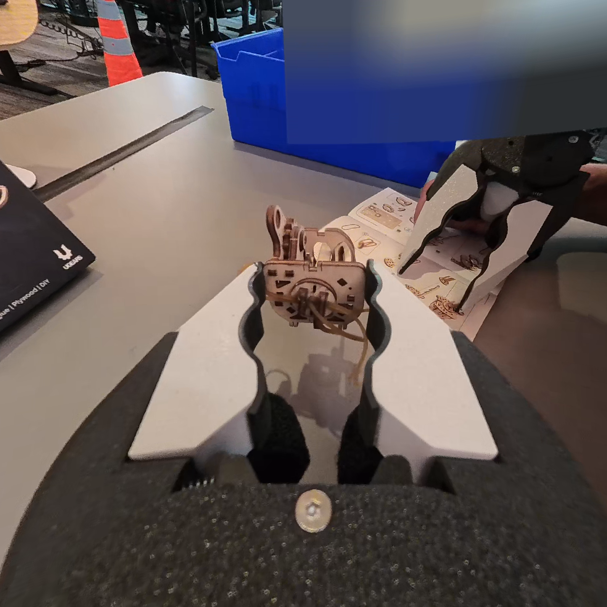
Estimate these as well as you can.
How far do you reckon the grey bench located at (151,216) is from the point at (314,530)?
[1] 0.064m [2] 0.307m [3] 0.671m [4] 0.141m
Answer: 2
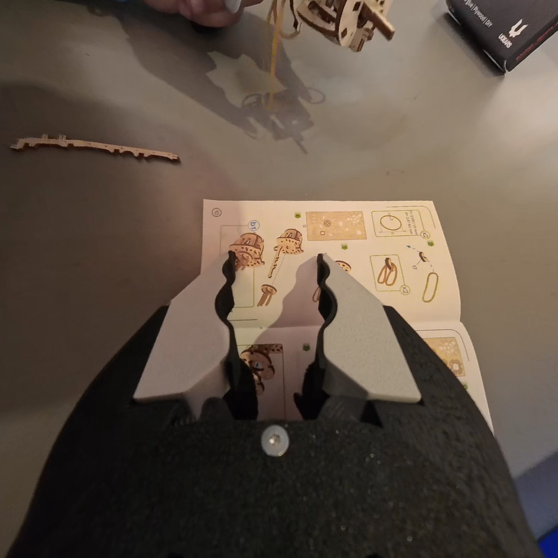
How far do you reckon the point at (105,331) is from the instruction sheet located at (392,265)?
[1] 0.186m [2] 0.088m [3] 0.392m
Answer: 1
